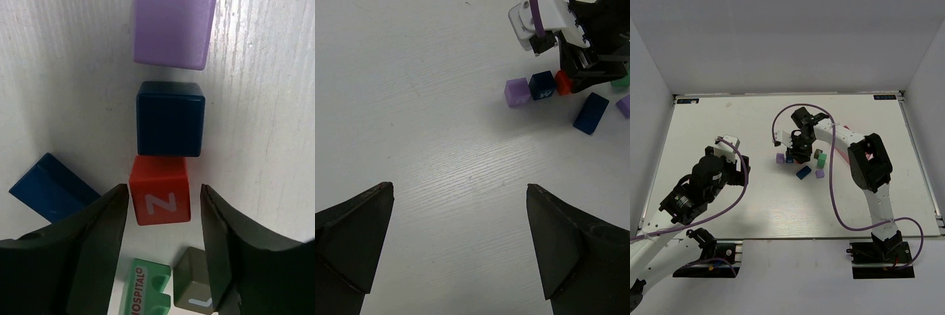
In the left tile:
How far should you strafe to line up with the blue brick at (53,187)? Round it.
Something like 0.06 m to the left.
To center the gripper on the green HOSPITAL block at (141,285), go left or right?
Should be left.
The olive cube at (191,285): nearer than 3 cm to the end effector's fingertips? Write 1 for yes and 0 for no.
0
